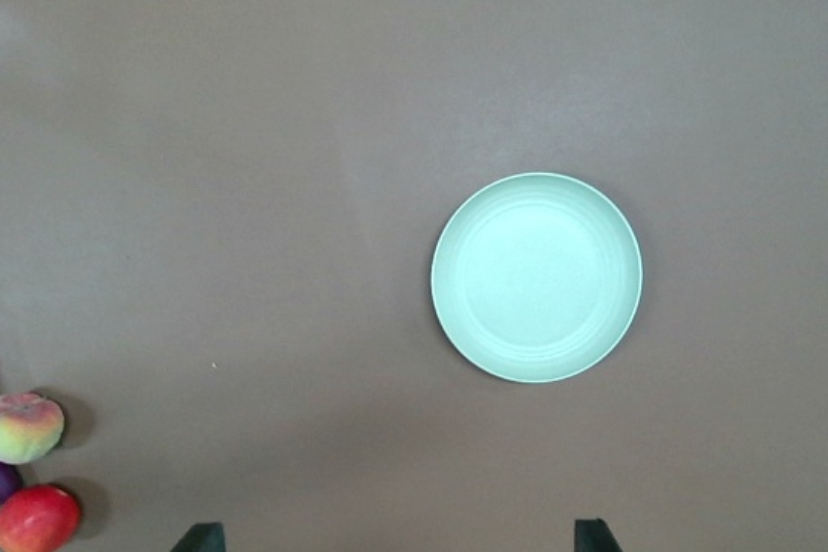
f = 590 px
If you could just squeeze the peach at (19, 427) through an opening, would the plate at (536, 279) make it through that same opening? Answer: no
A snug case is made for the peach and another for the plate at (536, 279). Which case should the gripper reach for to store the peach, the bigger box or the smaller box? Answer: the smaller box
